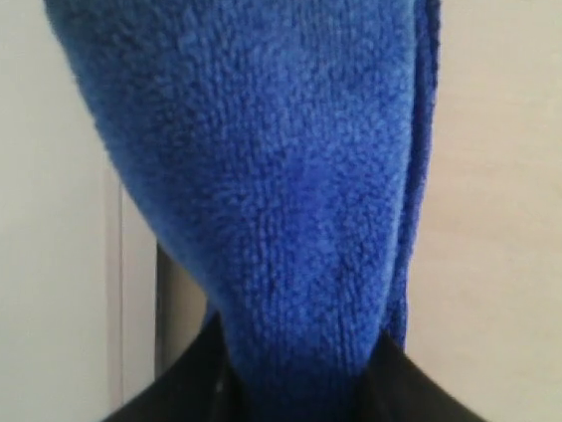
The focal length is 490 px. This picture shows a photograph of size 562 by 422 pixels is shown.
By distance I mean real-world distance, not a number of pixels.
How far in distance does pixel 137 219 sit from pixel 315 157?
0.235 ft

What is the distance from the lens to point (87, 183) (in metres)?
0.131

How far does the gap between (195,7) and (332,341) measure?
0.057 meters

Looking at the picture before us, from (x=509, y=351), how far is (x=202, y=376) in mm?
109

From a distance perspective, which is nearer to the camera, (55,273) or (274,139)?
(274,139)

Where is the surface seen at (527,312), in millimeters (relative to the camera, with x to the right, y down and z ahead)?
(72, 29, 144)

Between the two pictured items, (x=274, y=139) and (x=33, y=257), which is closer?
(x=274, y=139)

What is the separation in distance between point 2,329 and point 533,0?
0.550ft

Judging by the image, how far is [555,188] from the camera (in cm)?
13.0

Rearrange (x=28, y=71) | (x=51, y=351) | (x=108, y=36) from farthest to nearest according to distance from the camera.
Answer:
1. (x=51, y=351)
2. (x=28, y=71)
3. (x=108, y=36)

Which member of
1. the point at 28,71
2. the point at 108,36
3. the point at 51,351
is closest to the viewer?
the point at 108,36

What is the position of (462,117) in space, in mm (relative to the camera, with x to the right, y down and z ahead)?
(47, -24, 125)

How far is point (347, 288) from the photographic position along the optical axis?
84 mm

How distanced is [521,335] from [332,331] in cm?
9.0

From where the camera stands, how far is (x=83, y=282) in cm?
14.1

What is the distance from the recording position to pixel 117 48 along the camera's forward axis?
0.072 metres

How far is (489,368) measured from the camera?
150mm

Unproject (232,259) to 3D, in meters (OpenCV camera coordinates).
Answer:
(-0.008, 0.008, 0.080)

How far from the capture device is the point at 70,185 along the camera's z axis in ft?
0.432

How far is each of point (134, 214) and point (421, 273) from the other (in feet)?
0.268

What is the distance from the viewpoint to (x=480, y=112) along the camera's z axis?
124 mm

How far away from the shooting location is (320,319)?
0.275 feet
